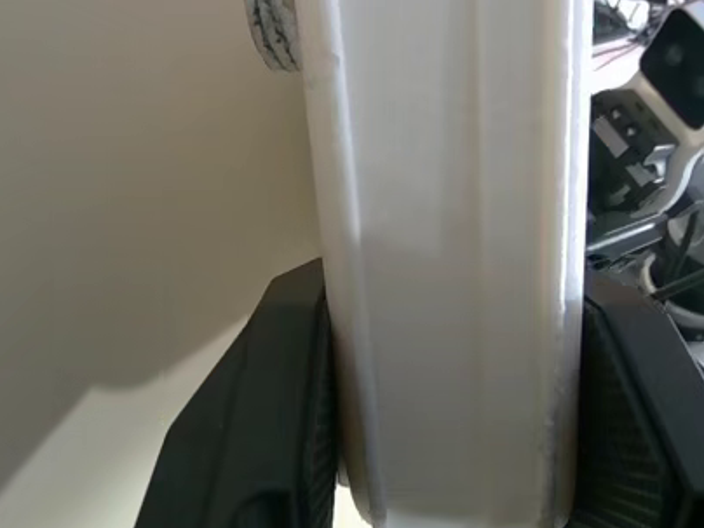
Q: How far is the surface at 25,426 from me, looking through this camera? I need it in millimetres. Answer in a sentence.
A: The distance between the camera and the surface at 25,426 comes out to 91 mm.
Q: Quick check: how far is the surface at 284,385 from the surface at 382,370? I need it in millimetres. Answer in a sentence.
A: The real-world distance between the surface at 284,385 and the surface at 382,370 is approximately 12 mm.
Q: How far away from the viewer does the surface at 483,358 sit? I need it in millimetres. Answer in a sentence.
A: From the lens, the surface at 483,358 is about 71 mm away.
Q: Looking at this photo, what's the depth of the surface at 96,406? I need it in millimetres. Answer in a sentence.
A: From where the picture was taken, the surface at 96,406 is about 100 mm away.
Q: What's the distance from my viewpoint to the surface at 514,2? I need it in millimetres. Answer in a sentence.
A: The camera sees the surface at 514,2 at a depth of 63 mm.
